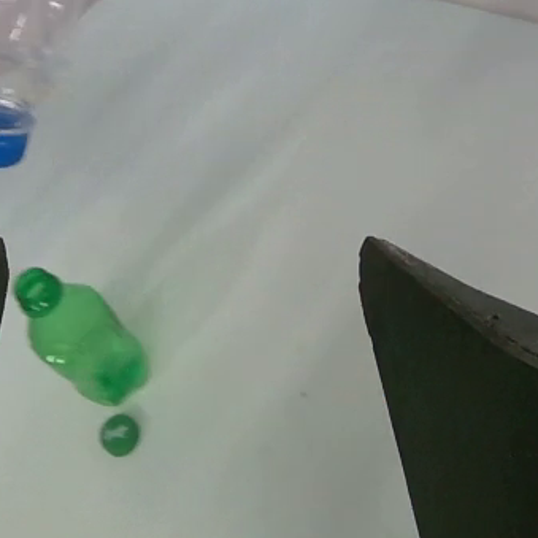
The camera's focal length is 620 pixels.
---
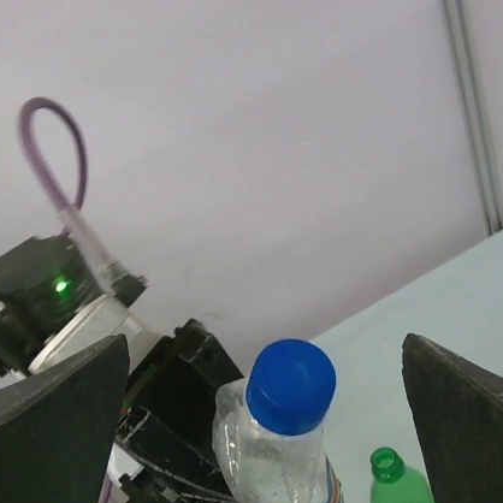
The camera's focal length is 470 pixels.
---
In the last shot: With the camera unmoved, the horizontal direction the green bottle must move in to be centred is left.
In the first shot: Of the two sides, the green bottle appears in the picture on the left.
